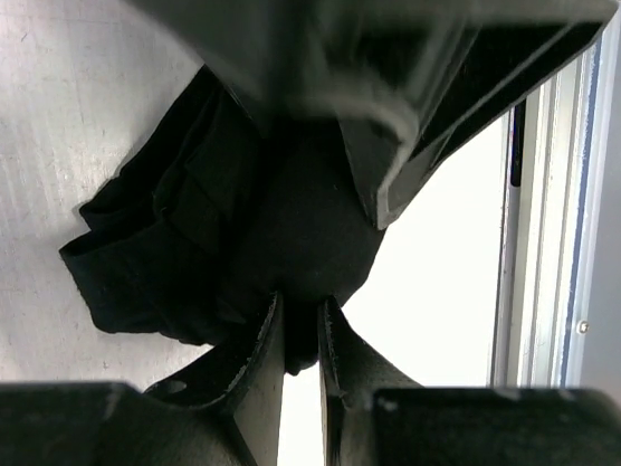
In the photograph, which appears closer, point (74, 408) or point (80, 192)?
point (74, 408)

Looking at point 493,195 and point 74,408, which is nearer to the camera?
point 74,408

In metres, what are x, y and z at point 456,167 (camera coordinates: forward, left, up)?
(0.235, -0.078, 0.035)

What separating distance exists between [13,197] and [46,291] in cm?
3.0

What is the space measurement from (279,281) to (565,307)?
285mm

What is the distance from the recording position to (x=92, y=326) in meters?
0.15

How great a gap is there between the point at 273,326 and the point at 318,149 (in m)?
0.06

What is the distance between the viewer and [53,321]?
0.459 feet

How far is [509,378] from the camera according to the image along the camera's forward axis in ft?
1.01

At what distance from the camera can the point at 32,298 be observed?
0.14 meters

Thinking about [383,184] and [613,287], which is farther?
[613,287]

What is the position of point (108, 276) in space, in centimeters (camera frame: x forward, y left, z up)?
(13.0, 5.9, -1.3)

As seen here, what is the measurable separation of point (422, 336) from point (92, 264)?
0.575 ft

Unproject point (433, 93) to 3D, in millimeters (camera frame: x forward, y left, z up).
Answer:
(75, -21, 24)

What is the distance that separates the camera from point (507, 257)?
0.29 m

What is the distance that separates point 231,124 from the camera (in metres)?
0.14

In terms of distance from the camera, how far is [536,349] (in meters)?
0.32

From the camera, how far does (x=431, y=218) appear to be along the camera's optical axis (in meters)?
0.23

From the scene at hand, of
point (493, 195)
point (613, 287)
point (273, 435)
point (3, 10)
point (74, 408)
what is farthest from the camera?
point (613, 287)

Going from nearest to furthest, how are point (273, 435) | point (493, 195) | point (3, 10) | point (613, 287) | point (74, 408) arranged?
1. point (74, 408)
2. point (273, 435)
3. point (3, 10)
4. point (493, 195)
5. point (613, 287)

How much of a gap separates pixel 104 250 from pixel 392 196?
8.4 centimetres

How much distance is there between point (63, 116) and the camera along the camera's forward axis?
0.440ft

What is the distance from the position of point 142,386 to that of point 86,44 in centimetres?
11.5
